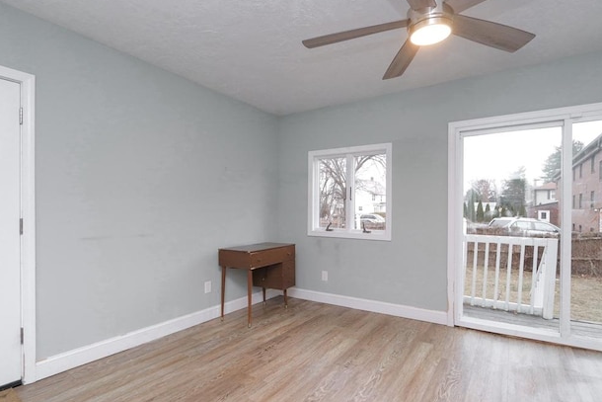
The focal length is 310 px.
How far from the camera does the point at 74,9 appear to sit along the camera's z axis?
6.96ft

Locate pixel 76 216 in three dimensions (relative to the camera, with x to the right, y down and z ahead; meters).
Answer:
(-1.70, 0.12, 2.41)

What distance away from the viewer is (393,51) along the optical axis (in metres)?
2.66

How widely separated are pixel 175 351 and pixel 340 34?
2710 millimetres

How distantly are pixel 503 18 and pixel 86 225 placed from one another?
11.2ft

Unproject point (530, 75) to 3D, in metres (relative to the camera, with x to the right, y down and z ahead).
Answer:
(2.11, -1.15, 2.88)

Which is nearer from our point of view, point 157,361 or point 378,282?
point 157,361

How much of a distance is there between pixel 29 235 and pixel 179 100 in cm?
172

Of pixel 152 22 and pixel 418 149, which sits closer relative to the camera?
pixel 152 22

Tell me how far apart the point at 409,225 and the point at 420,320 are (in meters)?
1.01

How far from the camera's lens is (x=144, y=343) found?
280 cm

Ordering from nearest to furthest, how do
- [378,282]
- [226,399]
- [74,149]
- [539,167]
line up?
[226,399], [74,149], [539,167], [378,282]

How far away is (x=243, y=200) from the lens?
3.90 m

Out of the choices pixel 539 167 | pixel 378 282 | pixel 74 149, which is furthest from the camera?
pixel 378 282

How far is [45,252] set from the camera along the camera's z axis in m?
2.25

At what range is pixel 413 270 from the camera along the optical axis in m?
3.43

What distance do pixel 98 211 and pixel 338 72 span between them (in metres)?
2.45

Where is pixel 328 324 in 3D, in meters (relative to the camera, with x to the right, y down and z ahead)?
(0.29, 1.29, 3.27)

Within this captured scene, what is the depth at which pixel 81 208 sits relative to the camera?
2.43 m

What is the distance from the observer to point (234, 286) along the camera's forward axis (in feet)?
12.2

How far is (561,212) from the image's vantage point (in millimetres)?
2811

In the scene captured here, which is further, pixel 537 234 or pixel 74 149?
pixel 537 234

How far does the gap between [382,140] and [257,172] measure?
1.62 m
